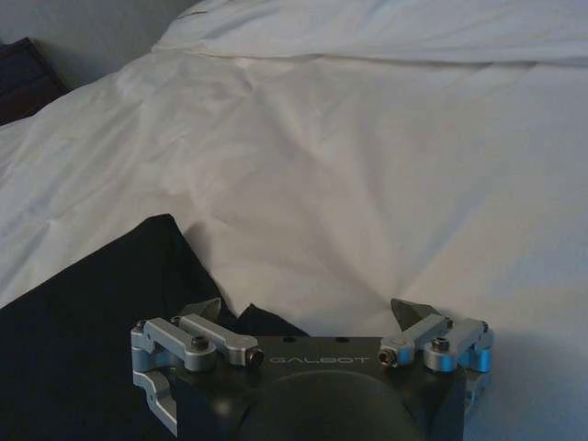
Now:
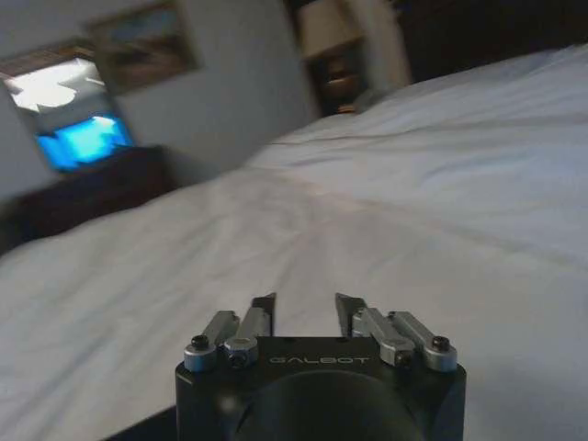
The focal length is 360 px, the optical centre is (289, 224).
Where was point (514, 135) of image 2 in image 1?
out of view
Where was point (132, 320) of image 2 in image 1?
[64, 220]
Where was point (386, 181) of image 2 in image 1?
[322, 28]
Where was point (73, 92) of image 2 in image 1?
out of view
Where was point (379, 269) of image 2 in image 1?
[333, 114]
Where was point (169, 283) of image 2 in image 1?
[96, 177]
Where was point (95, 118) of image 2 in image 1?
out of view
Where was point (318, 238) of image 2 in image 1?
[258, 98]
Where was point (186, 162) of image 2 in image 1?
[76, 62]
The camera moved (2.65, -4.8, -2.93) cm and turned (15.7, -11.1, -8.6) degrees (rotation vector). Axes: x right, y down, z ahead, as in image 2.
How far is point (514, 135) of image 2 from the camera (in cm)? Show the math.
Match in image 1: out of view, so can't triangulate
Depth: about 40.3 cm
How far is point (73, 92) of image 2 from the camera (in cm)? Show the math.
Match in image 1: out of view, so can't triangulate
Depth: about 299.8 cm
